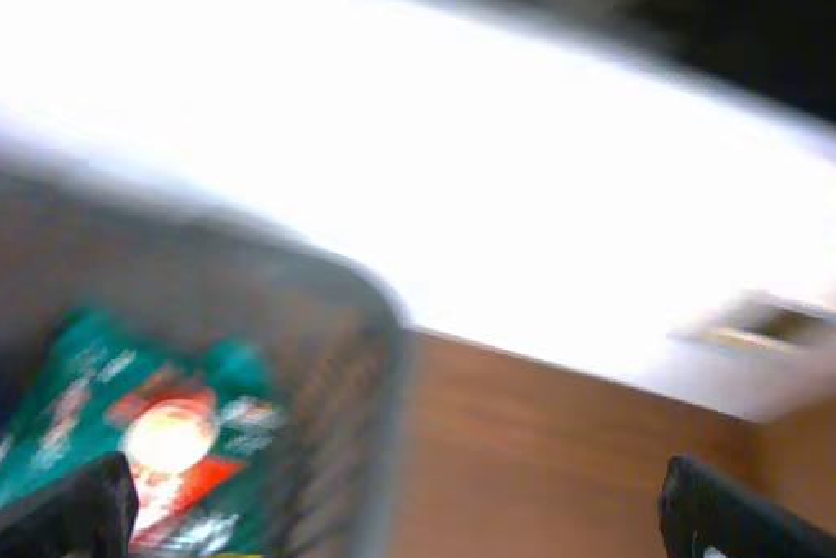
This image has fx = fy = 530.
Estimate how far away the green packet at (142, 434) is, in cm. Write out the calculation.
Actual span ≈ 19.5 cm
Edges: (17, 411), (261, 457)
Span in the image = √((261 − 17)² + (457 − 411)²) = 248 px
Distance from the camera = focal length × actual span / span in the image = 530 × 19.5 / 248 = 41.7 cm
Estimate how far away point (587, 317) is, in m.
0.65
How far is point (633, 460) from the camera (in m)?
0.69
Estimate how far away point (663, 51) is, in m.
0.42
